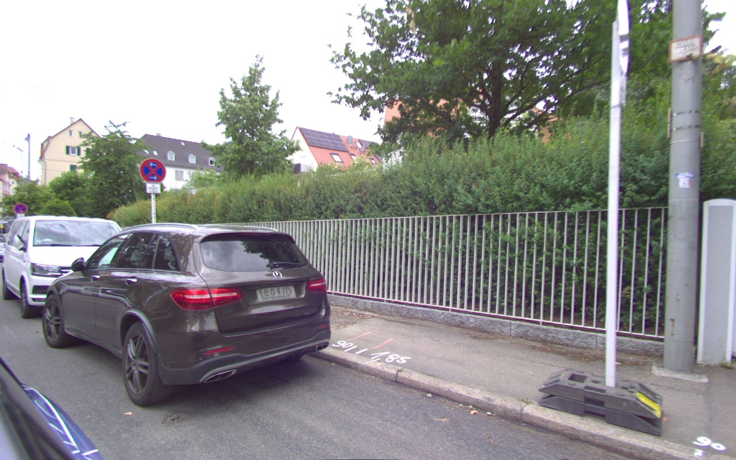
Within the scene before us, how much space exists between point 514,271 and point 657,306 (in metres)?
1.62

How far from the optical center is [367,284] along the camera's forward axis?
7326mm

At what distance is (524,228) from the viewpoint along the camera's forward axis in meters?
5.26

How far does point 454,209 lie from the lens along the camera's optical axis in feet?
19.6

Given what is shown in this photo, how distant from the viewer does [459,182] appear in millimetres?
5822

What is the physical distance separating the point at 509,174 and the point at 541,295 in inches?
76.1

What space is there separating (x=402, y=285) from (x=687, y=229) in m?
4.09

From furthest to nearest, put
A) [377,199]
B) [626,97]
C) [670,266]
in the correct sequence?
[377,199] → [670,266] → [626,97]

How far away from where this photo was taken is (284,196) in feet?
28.9

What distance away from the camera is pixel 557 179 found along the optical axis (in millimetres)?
4966

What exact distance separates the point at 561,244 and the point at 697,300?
153 centimetres

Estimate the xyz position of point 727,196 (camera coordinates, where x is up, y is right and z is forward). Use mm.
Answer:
(302, 3567, 3734)

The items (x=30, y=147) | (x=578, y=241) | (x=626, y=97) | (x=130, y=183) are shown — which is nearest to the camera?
(x=626, y=97)

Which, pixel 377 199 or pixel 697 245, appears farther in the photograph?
pixel 377 199

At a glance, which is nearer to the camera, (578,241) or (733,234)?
(733,234)

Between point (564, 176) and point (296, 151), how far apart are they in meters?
14.7

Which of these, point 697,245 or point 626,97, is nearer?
point 626,97

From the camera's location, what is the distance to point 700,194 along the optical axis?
11.9 feet

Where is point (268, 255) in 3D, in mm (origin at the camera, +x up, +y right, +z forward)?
(-323, -1139, 4659)

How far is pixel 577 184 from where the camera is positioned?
4.73 metres

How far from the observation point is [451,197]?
595 cm

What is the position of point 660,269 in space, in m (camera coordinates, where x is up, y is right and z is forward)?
(-0.45, 3.39, 4.35)

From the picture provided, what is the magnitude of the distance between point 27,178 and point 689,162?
131 ft
